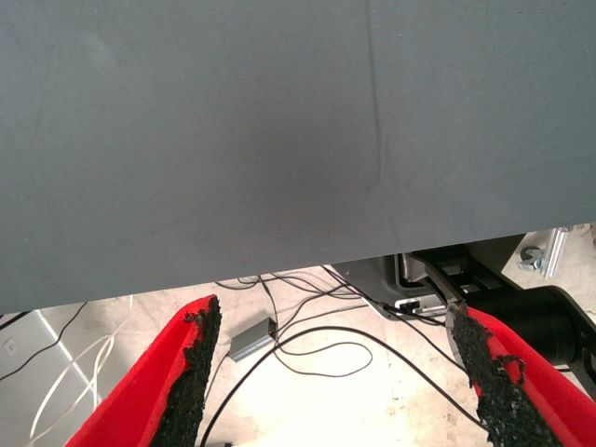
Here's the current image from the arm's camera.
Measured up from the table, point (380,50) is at 0 millimetres.
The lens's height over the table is 260 millimetres.
